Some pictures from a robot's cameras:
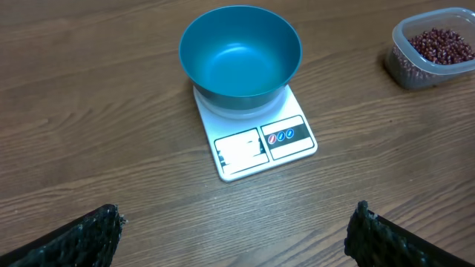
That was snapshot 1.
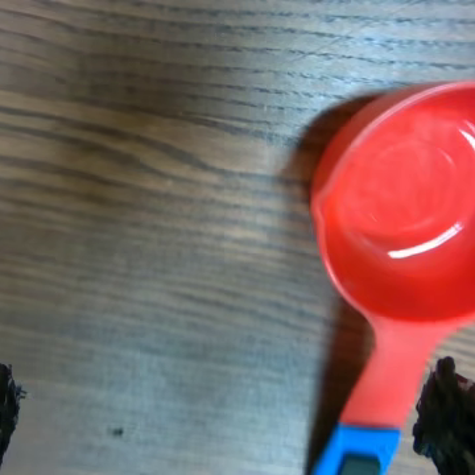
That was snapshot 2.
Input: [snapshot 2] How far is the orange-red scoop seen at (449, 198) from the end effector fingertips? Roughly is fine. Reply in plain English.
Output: Roughly 89 millimetres.
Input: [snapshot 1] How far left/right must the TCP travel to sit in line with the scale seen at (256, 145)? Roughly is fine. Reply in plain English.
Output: That's 26 millimetres right.
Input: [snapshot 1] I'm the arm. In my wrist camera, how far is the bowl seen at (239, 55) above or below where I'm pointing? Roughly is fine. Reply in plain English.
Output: About 14 millimetres up.
